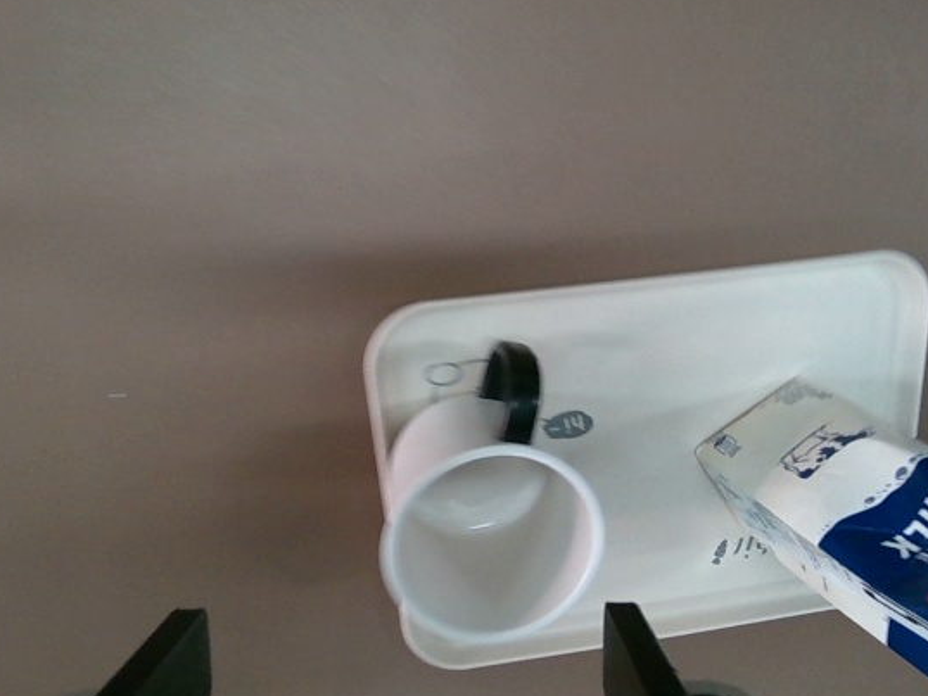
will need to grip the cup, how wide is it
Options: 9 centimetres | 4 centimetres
9 centimetres
